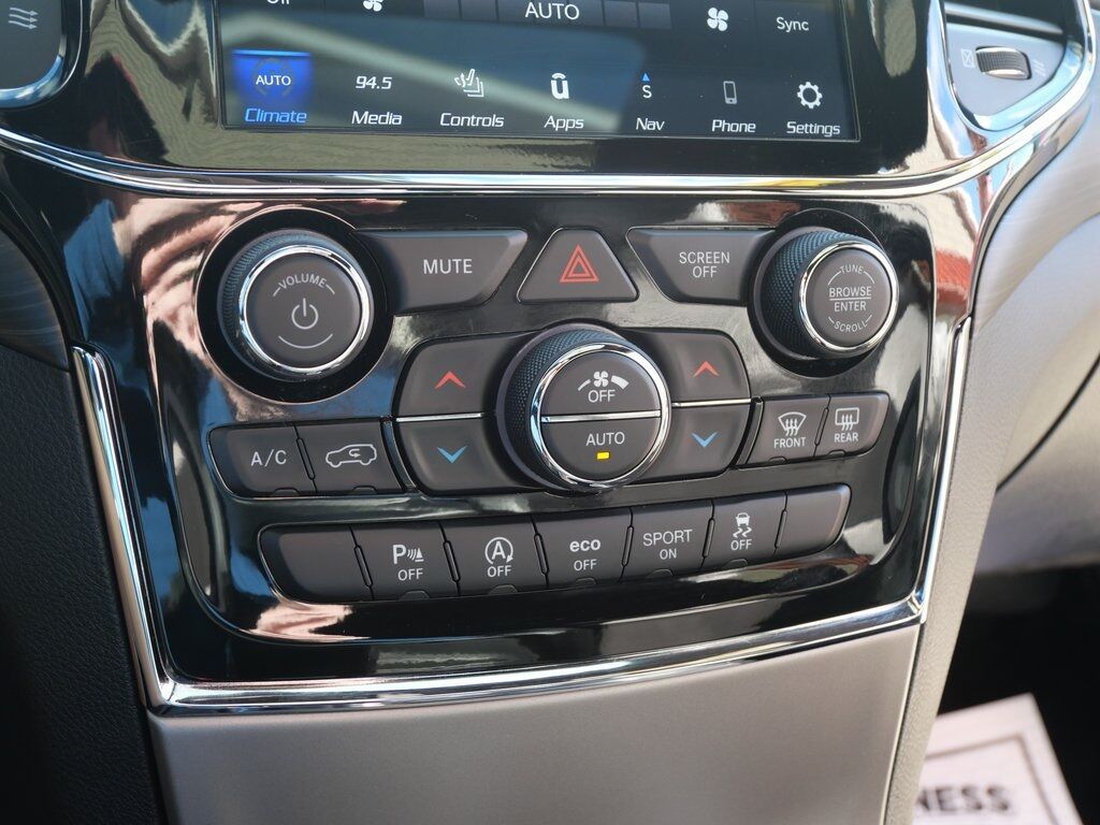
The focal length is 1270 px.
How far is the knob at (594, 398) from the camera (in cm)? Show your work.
Edges: (495, 407), (669, 407)
Actual size ~ 4.5 cm
Apparent size = 669 - 495 = 174 px
Distance from the camera = focal length * actual size / apparent size = 1270 * 4.5 / 174 = 32.8 cm
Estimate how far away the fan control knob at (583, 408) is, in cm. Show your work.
Edges: (494, 414), (671, 414)
Actual size ~ 4.6 cm
Apparent size = 671 - 494 = 177 px
Distance from the camera = focal length * actual size / apparent size = 1270 * 4.6 / 177 = 33.0 cm
